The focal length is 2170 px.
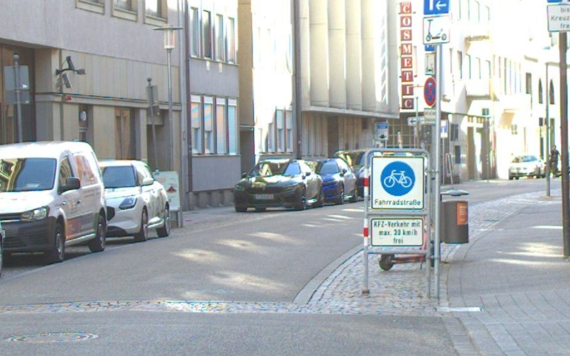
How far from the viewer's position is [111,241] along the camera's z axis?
35.0 meters

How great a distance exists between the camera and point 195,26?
58.2 m

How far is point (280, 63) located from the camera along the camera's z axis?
69.6 metres

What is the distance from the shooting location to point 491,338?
1852 centimetres

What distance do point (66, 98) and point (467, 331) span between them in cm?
2831

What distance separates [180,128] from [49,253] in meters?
25.3

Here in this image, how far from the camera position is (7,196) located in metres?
29.0

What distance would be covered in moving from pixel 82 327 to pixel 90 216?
13.5 meters

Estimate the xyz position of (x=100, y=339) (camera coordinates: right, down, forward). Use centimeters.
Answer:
(-155, 135, 1818)

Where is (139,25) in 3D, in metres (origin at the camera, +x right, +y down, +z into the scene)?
(-3.55, -3.68, 52.60)

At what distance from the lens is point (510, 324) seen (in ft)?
65.1

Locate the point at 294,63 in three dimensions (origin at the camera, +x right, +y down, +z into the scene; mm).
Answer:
(322, -3755, 71570)

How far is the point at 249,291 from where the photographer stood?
24508 mm

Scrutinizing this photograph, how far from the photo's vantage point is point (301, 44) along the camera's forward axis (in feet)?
239

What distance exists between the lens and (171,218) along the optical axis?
39532 mm
